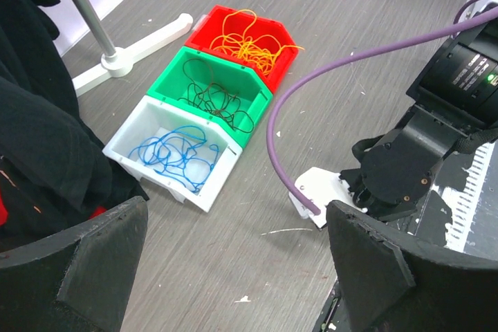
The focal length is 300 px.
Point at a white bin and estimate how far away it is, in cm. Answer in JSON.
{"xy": [155, 117], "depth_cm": 51.7}
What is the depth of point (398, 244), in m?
0.087
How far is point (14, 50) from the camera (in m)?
0.451
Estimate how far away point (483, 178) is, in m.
0.476
